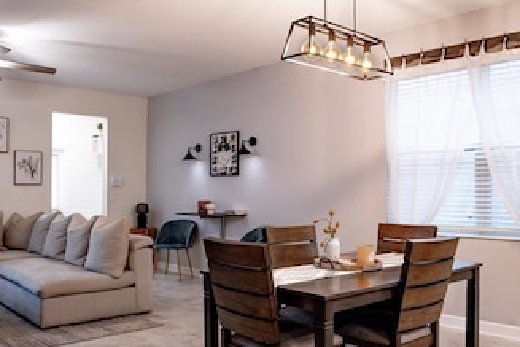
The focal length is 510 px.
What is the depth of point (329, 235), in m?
2.958
